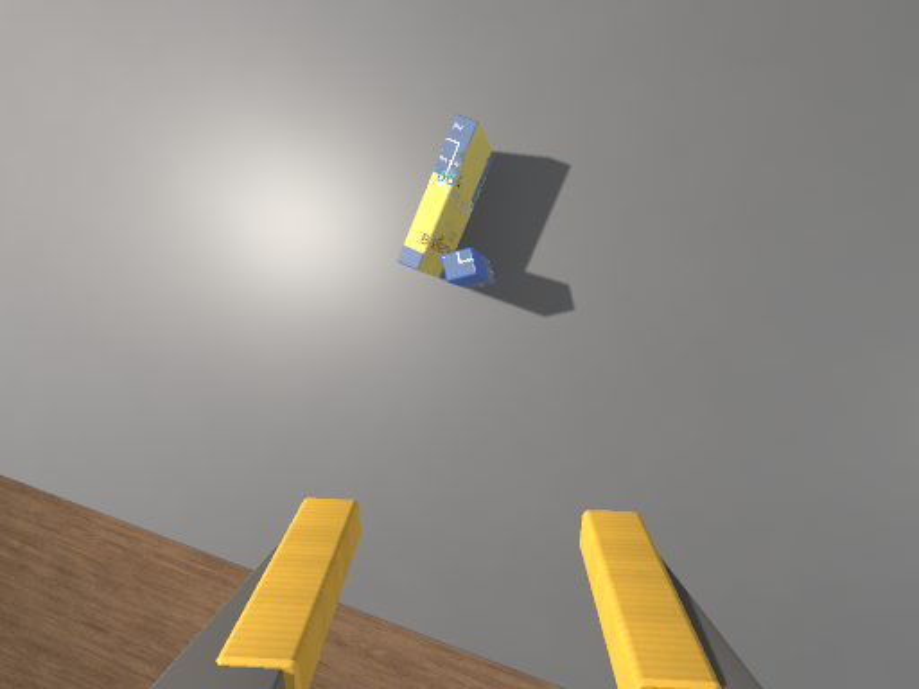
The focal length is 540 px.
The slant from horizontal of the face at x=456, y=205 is 90 degrees.
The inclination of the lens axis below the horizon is 78 degrees.
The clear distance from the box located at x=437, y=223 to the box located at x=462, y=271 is 1 centimetre.
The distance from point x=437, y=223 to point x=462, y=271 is 3 centimetres.
